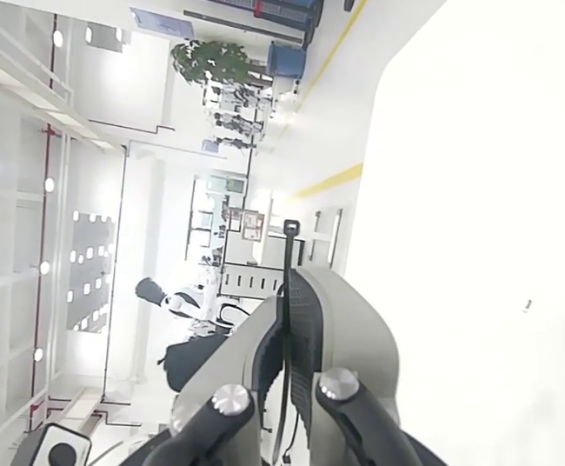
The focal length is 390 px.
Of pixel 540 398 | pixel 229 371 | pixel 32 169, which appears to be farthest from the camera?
pixel 32 169

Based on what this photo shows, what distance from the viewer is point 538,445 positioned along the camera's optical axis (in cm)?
27.4

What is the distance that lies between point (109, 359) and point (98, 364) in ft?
0.867

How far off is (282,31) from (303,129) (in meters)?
1.272

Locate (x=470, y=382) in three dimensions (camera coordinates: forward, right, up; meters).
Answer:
(0.361, 0.187, -0.150)

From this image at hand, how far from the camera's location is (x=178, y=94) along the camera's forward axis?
706.3 centimetres

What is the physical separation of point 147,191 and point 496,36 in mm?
7247

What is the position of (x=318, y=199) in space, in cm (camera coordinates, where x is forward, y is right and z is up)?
(379.8, 34.9, 27.8)

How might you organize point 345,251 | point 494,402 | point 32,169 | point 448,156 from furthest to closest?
point 32,169 → point 345,251 → point 448,156 → point 494,402

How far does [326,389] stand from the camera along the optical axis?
82mm

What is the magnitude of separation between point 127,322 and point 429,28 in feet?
24.607

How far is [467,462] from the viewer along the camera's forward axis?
34.0cm

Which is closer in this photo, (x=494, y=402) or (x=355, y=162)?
(x=494, y=402)

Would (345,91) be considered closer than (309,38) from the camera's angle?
Yes

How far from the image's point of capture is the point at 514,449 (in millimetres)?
294

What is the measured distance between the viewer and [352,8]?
12.431 ft

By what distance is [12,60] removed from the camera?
5.389m

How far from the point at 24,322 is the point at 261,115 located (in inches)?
211.14

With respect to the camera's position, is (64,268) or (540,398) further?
(64,268)

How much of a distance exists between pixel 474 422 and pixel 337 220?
284.7 cm

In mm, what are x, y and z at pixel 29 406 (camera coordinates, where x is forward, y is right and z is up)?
(6603, -4553, -3160)

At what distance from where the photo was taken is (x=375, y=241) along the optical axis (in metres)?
0.660

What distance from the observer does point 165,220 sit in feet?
23.465
